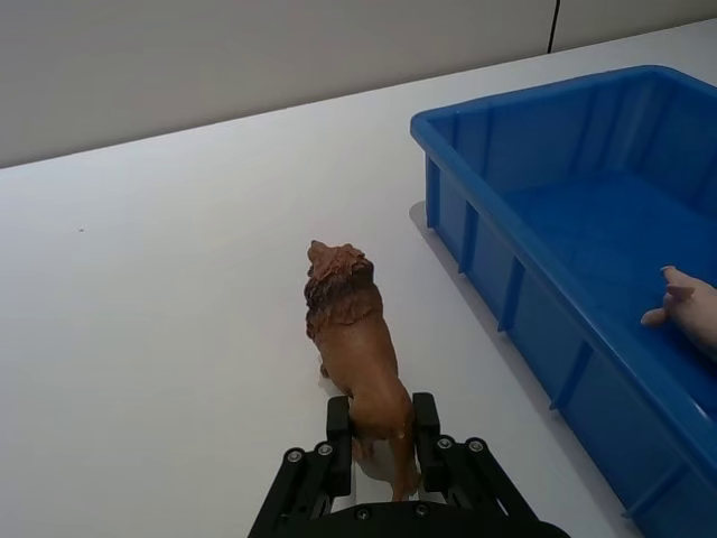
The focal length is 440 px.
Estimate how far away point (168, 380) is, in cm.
20.7
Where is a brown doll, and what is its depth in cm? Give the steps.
Pixel: (347, 327)
Opposite edges: (331, 377), (396, 359)
Apparent span = sqrt((396 - 331)^2 + (377 - 359)^2) = 67 px
Real span ≈ 2.5 cm
Depth = focal length * real span / apparent span = 440 * 2.5 / 67 = 16.4 cm
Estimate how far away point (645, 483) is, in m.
0.145
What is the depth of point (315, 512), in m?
0.126
